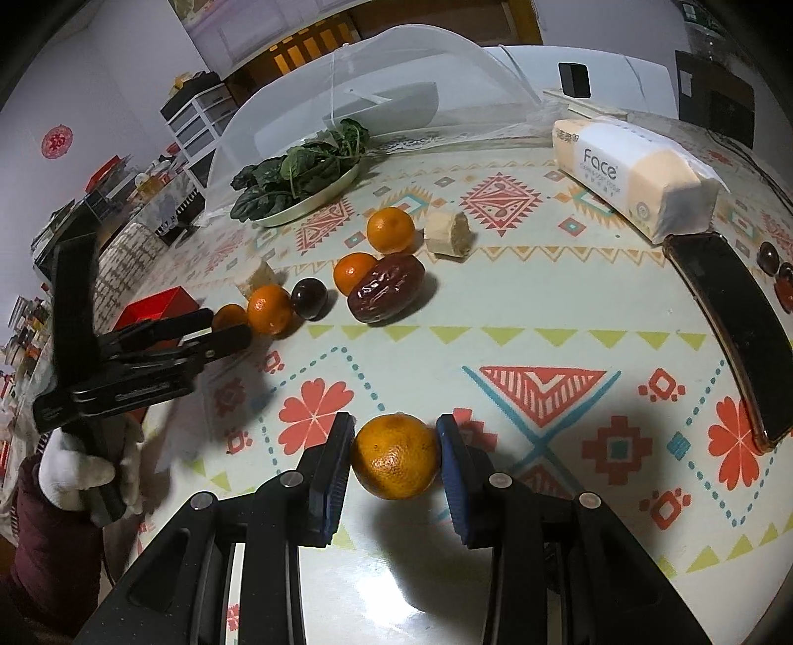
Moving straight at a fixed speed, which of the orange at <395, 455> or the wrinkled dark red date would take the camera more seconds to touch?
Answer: the wrinkled dark red date
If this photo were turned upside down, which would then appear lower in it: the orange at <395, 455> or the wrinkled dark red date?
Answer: the wrinkled dark red date
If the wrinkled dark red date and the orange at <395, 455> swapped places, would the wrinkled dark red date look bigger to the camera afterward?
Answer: yes
